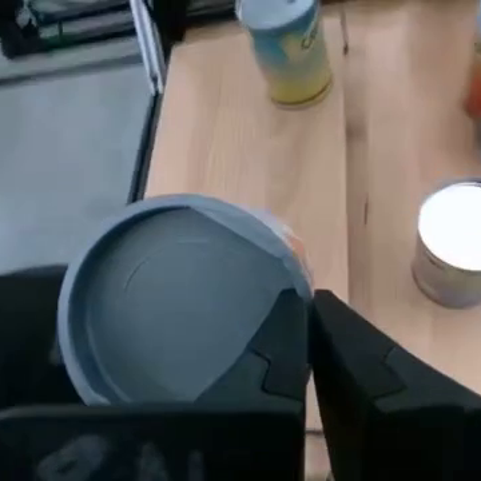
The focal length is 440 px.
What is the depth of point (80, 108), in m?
1.733
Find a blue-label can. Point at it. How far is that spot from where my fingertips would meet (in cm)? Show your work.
Where the fingertips would meet: at (312, 315), depth ≈ 10.9 cm
Blue-label can: at (281, 22), depth ≈ 32.9 cm
Forward = object depth - fingertip depth = 32.9 - 10.9 = 22.0 cm
Right of the fingertips ≈ -0.2 cm
Down from the fingertips ≈ -18.5 cm
Straight-line distance = √(forward² + right² + down²) = √(22.0² + (-0.2)² + (-18.5)²) = 28.7 cm
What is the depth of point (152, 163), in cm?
43.3
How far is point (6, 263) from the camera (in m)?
1.506
